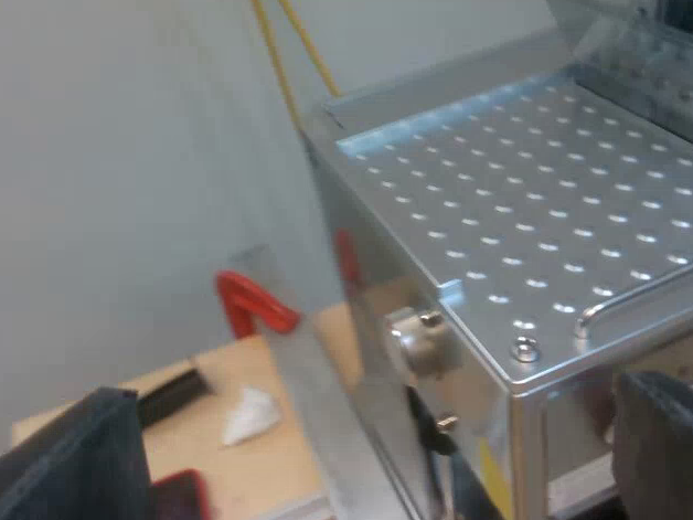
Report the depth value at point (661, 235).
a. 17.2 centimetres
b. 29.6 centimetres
b.
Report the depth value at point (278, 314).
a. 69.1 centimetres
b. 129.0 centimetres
a.
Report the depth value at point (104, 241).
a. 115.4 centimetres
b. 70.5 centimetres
b.
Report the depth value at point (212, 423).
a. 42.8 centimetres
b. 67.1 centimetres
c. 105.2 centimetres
b.
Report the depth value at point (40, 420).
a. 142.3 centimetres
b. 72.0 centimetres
b.
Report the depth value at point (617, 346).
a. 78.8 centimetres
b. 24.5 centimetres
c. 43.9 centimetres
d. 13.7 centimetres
b.
